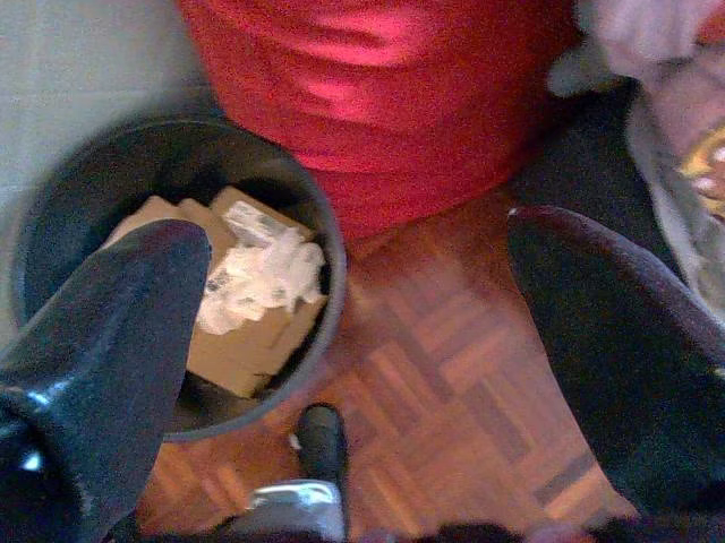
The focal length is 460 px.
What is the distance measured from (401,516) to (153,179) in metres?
0.545

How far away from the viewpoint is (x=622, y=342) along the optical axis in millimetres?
68

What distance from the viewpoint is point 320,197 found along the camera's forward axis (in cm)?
41.2

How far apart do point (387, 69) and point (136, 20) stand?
0.671 ft

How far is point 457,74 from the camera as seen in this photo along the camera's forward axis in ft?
1.327

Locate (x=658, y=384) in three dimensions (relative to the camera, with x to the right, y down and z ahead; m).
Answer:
(0.040, 0.016, 0.062)

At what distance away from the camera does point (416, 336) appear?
66.7 centimetres

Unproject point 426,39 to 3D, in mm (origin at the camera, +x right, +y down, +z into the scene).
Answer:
(46, -167, 334)

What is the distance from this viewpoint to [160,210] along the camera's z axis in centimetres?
52.6

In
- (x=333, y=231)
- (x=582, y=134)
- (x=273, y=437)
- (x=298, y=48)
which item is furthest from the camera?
(x=273, y=437)

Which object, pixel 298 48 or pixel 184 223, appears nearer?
pixel 184 223

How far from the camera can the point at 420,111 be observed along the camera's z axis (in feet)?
1.375

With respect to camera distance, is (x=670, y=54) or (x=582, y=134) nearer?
(x=670, y=54)

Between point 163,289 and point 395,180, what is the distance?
0.461 m

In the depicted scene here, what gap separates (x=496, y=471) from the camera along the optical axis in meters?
0.638

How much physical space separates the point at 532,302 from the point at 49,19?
378 millimetres

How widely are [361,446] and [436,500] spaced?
12.7 cm

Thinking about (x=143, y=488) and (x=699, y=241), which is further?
(x=699, y=241)

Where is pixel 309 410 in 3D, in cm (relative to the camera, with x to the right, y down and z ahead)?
(-7.6, 20.1, 63.9)

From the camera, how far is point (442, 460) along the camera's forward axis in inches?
25.29

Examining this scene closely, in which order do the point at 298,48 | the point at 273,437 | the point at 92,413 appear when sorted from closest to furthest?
the point at 92,413, the point at 298,48, the point at 273,437

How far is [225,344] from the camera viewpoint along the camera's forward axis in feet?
1.644

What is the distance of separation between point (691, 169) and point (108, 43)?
0.448m
